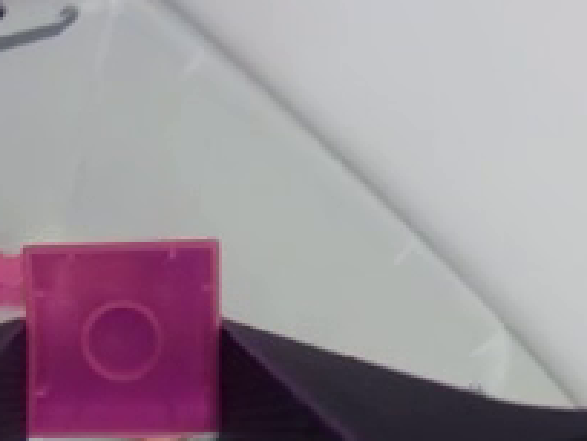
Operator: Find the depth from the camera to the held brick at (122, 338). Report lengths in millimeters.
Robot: ~97 millimeters
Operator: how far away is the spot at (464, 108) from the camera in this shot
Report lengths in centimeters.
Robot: ~52.7 centimeters
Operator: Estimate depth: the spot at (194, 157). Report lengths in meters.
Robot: ~0.340 meters
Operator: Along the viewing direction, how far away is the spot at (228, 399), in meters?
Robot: ~0.094 meters
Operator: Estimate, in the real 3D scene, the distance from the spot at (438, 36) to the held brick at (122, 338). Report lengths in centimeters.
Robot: ~47.6 centimeters
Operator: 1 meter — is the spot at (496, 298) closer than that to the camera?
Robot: yes
